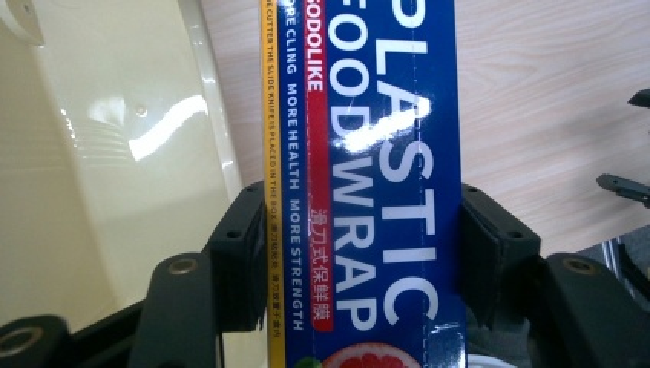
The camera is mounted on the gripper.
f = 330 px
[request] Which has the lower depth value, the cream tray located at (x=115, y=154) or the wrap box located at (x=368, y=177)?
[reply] the wrap box
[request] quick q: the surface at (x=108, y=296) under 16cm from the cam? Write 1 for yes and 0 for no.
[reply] 0
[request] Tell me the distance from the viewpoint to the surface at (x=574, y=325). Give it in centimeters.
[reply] 5.3cm
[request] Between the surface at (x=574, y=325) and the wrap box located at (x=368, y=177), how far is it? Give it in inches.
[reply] 2.0in
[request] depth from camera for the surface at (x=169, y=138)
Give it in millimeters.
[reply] 322mm
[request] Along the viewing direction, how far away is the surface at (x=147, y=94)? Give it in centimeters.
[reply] 31.3cm
